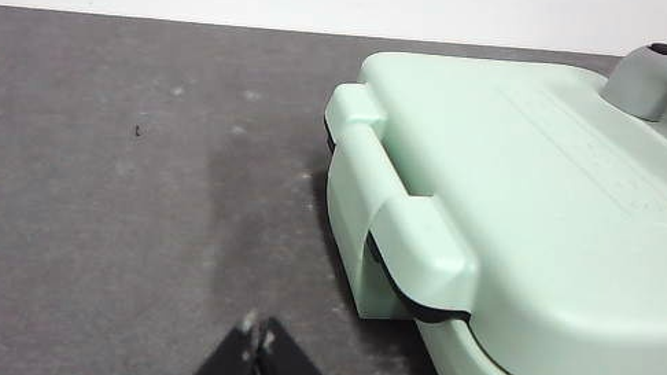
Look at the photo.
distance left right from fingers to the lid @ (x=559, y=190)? 5.0 in to the right.
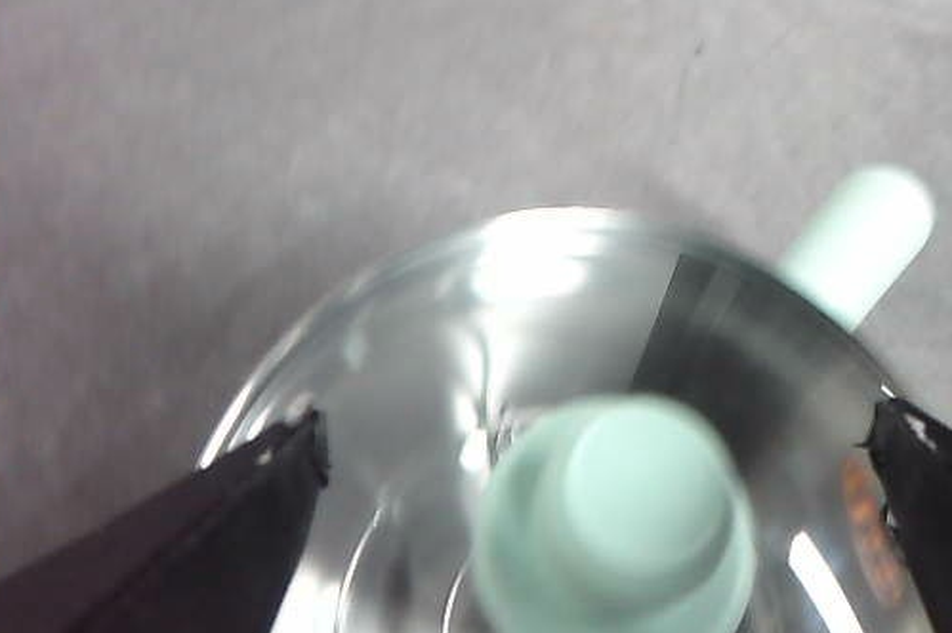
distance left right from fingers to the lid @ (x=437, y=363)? 1.5 in to the left.
